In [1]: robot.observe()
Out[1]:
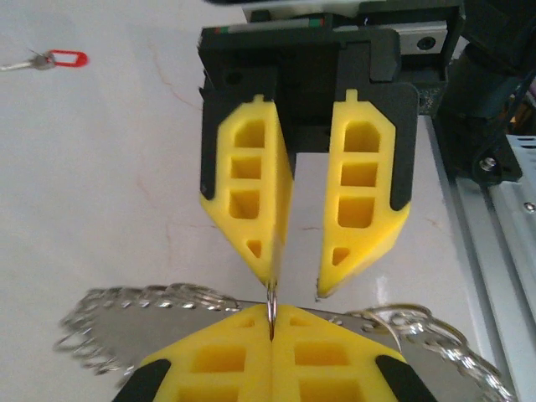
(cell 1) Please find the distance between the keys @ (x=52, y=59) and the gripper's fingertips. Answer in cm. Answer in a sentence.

Distance from the claw tips to the keys @ (x=52, y=59) is estimated at 41.2 centimeters.

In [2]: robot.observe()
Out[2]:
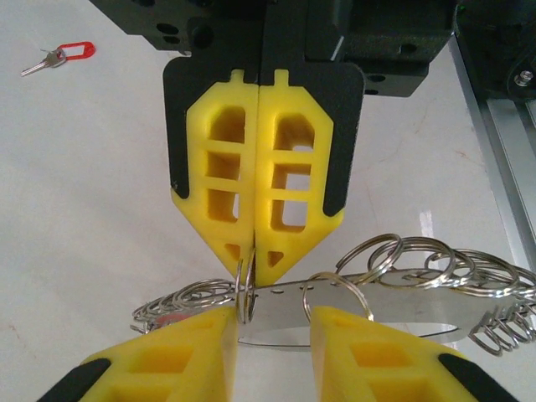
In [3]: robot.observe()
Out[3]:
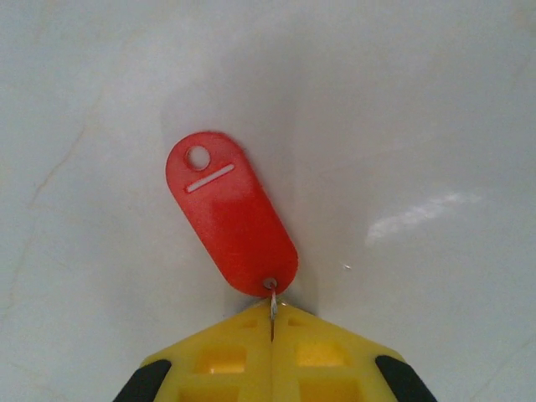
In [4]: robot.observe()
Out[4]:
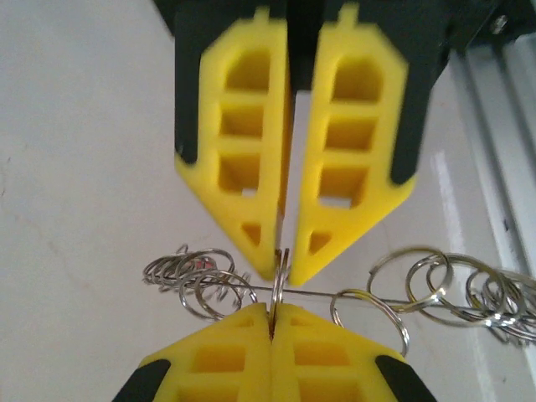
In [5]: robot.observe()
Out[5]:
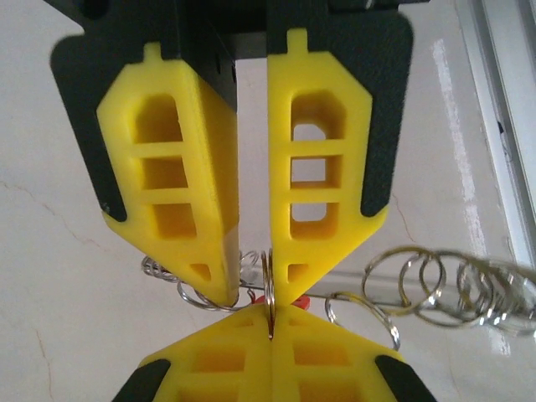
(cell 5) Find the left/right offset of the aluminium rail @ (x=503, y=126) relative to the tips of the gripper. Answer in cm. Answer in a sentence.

Taken left-right from the claw, the aluminium rail @ (x=503, y=126) is located 17.2 centimeters right.

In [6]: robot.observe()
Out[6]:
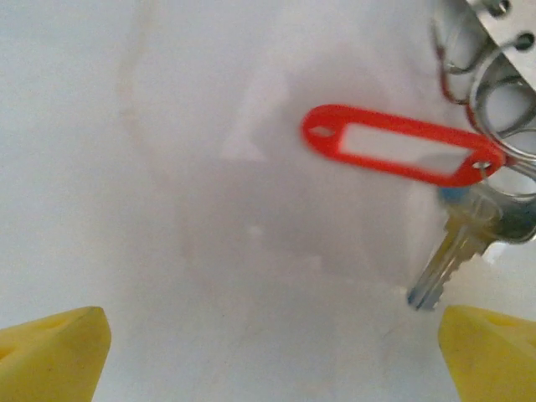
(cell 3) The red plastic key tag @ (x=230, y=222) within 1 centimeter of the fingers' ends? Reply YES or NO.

NO

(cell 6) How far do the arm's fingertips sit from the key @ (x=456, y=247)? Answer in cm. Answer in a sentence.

The distance from the fingertips to the key @ (x=456, y=247) is 5.8 centimeters.

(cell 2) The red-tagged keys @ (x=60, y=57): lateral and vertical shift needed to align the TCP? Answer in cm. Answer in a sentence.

To point right at the red-tagged keys @ (x=60, y=57), I need to shift 24.2 centimeters left and 5.8 centimeters up.

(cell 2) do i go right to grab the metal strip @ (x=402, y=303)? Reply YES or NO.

YES

